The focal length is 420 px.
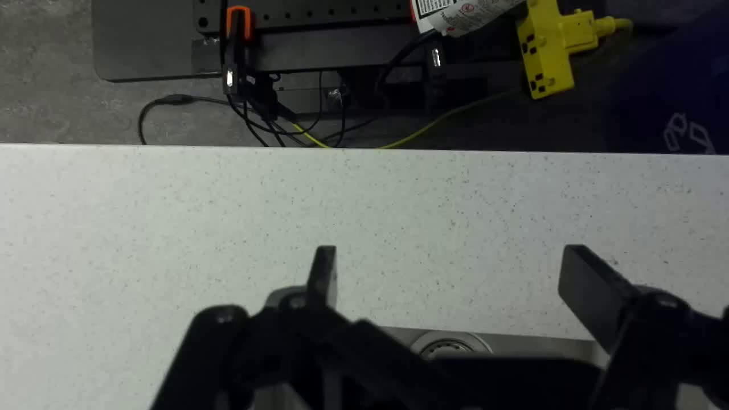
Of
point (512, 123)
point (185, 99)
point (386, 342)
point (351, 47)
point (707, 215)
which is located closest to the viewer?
point (386, 342)

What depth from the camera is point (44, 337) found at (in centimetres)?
39.8

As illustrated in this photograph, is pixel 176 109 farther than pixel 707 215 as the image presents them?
Yes

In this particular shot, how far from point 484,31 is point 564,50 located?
88mm

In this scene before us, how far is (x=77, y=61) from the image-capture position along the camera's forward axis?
1.325m

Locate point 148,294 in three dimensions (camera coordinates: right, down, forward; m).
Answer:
(-0.201, 0.082, 0.386)

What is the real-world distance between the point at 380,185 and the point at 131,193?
0.756 ft

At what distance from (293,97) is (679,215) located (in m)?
1.015

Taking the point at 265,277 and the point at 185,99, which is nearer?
the point at 265,277

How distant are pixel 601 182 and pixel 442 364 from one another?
0.325 meters

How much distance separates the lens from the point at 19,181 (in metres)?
0.397

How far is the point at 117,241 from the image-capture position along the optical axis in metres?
0.389

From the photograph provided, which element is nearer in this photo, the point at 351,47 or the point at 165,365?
the point at 165,365

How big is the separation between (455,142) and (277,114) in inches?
28.50

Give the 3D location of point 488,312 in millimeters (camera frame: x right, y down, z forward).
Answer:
(106, 93, 361)

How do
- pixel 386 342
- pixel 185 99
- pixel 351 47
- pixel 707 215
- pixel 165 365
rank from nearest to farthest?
1. pixel 386 342
2. pixel 707 215
3. pixel 165 365
4. pixel 351 47
5. pixel 185 99

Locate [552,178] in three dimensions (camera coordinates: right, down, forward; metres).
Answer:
(0.159, -0.023, 0.357)

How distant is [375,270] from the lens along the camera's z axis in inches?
14.55

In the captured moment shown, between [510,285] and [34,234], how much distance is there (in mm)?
442

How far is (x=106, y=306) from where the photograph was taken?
391mm

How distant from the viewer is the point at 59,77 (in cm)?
133.4

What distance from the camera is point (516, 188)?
1.179 feet

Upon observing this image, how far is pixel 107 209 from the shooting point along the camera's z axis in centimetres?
38.9
